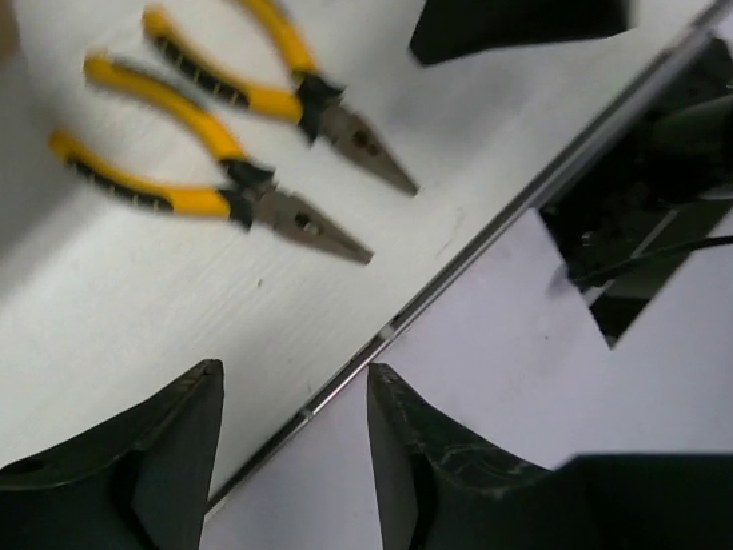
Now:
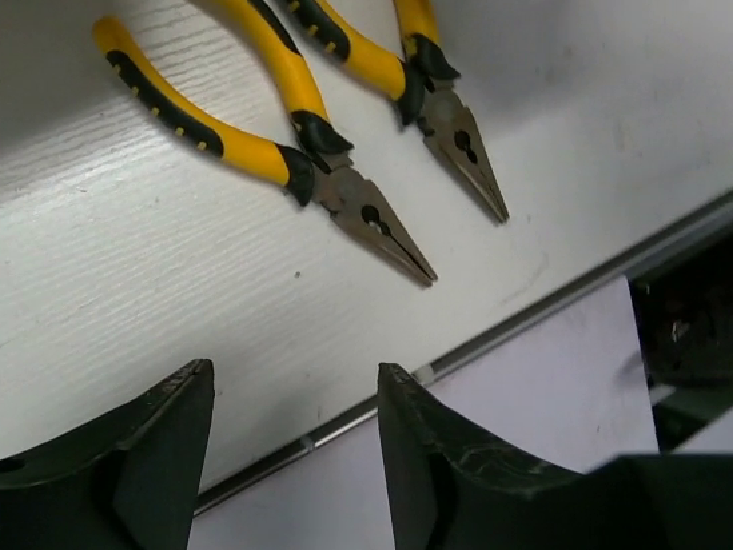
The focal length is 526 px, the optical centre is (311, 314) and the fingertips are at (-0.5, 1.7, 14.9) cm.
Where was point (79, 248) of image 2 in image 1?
[85, 312]
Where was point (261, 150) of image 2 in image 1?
[202, 195]
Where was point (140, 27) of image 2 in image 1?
[82, 127]
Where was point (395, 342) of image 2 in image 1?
[355, 315]
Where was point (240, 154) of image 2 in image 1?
[187, 203]
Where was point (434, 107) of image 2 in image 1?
[331, 120]
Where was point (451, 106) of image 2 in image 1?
[344, 115]
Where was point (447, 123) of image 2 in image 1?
[344, 130]
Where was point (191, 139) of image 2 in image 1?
[145, 203]
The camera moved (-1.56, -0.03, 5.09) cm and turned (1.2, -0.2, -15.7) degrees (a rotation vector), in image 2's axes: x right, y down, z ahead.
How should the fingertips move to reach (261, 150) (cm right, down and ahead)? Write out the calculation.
Match in image 1: (202, 195)
Lens distortion: small
Without the rotation = (202, 195) rotated by (-1.2, 0.2, 15.7) degrees = (239, 182)
Parallax in y = 182 - 150 = 32 px
Pixels from centre = 182 - 314 = -132 px
Depth = (focal length × move down - pixels from centre × move ahead) / parallax = (526 × (-0.03) - (-132) × 5.09) / 32 = (-15.78 - (-671.88)) / 32 = 656.1 / 32 = 20.5 cm
Right of the camera = (x - centre x) × depth / focal length = (261 - 311) × 20.5 / 526 = -1.9 cm
Down from the camera = (y - centre y) × depth / focal length = (150 - 314) × 20.5 / 526 = -6.4 cm
From the fingertips = (right, down, depth) - fingertips = (-1.9, -6.4, 20.5) - (-0.5, 1.7, 14.9) = (-1.4, -8.1, 5.6) cm
Between the fingers? no
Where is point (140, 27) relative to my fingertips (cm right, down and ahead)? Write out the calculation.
Match in image 1: (82, 127)
Lens distortion: small
Without the rotation = (82, 127) rotated by (-1.2, 0.2, 15.7) degrees = (143, 85)
Parallax in y = 85 - 27 = 58 px
Pixels from centre = 85 - 314 = -229 px
Depth = (focal length × move down - pixels from centre × move ahead) / parallax = (526 × (-0.03) - (-229) × 5.09) / 58 = (-15.78 - (-1165.61)) / 58 = 1149.83 / 58 = 19.8 cm
Right of the camera ≈ -6.5 cm
Down from the camera ≈ -11.0 cm
From the fingertips = (right, down, depth) - fingertips = (-6.5, -11.0, 19.8) - (-0.5, 1.7, 14.9) = (-6.0, -12.7, 4.9) cm
Between the fingers? no
